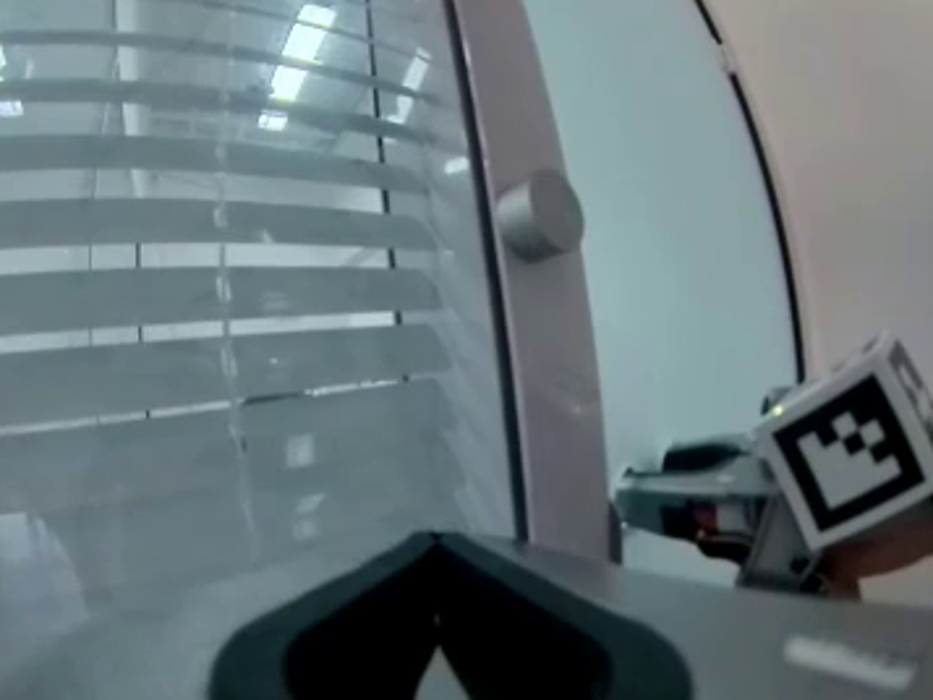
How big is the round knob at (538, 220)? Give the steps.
Actual span: about 2.5 cm
Endpoints: (525, 180), (551, 257)
Span in the image = sqrt((551 - 525)^2 + (257 - 180)^2) = 81 px
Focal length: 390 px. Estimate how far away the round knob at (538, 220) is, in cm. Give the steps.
Distance = focal length * actual span / span in the image = 390 * 2.5 / 81 = 12.0 cm
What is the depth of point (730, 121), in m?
0.55
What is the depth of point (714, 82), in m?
0.55
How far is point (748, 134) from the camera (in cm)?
63.1
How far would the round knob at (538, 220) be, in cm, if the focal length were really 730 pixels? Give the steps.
Distance = focal length * actual span / span in the image = 730 * 2.5 / 81 = 22.5 cm
